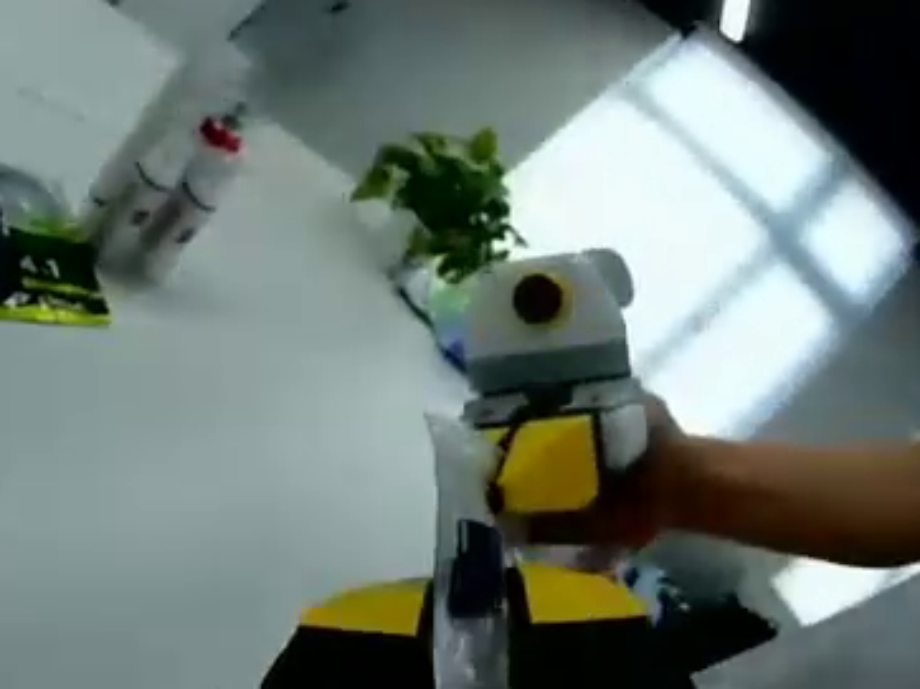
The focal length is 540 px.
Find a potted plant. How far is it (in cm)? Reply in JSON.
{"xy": [439, 178], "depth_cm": 109.7}
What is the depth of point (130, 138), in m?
0.313
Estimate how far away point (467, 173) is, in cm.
116.4
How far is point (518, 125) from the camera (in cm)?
261.8
